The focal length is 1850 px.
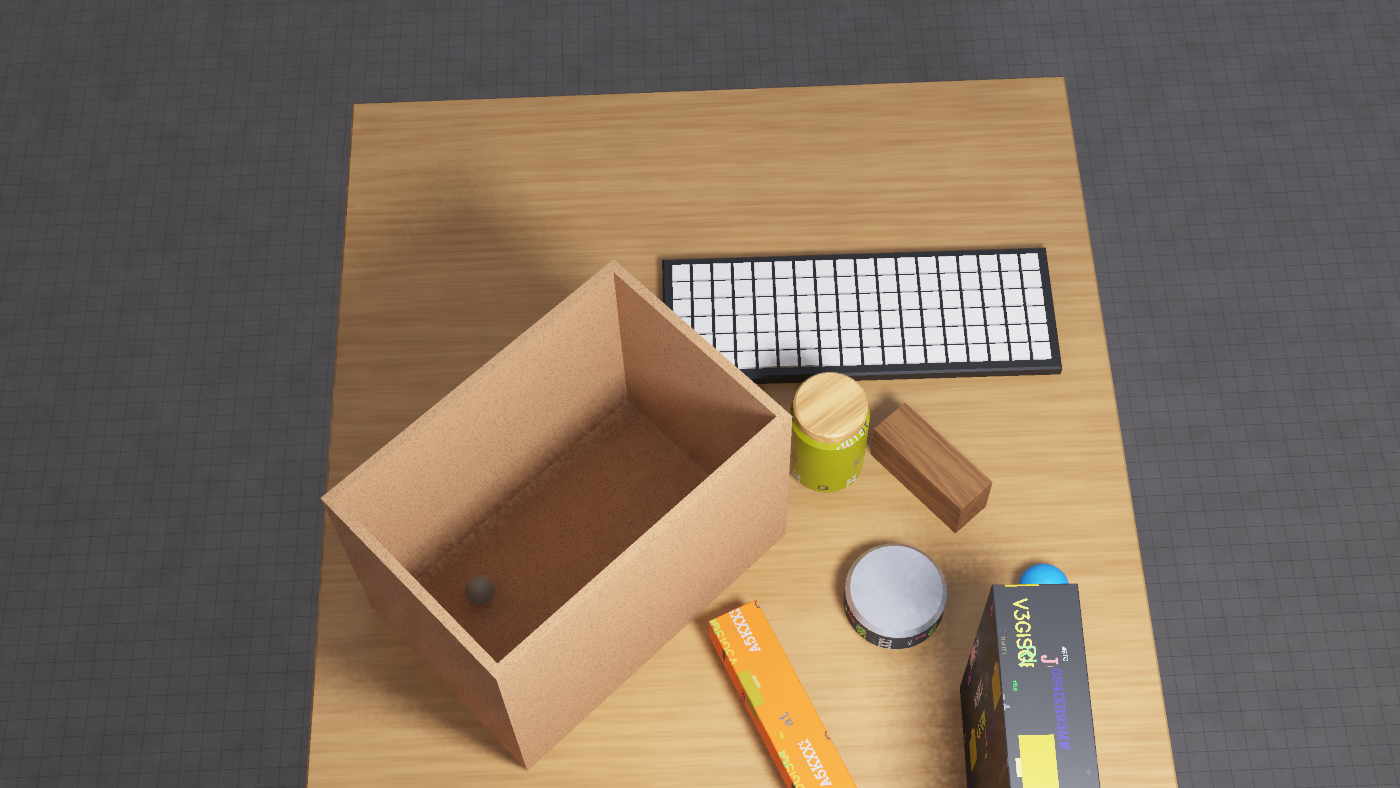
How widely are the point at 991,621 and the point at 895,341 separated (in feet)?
1.292

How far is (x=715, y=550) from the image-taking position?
1487 mm

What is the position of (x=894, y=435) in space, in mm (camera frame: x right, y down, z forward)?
(167, 36, 1591)

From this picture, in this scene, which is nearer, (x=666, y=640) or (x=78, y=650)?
(x=666, y=640)

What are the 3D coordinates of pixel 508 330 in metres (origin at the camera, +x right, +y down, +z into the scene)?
(-0.177, -0.059, 1.705)

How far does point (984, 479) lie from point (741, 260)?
32.0 cm

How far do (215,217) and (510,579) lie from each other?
4.851 ft

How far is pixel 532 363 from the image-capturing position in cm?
147.5

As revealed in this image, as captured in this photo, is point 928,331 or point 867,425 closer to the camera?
point 867,425

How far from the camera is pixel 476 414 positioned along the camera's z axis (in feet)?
4.795

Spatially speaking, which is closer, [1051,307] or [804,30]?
[1051,307]

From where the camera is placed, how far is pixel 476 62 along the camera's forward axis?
300.3cm

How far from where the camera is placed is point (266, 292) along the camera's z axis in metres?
2.801

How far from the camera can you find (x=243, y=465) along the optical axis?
2662mm

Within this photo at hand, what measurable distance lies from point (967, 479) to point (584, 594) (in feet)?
1.287

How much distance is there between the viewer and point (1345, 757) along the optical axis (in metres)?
2.429

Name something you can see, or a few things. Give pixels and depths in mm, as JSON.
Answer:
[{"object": "can", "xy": [895, 596], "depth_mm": 1535}, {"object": "ball", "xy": [480, 590], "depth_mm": 1553}]

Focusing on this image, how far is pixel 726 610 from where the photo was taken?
1569mm
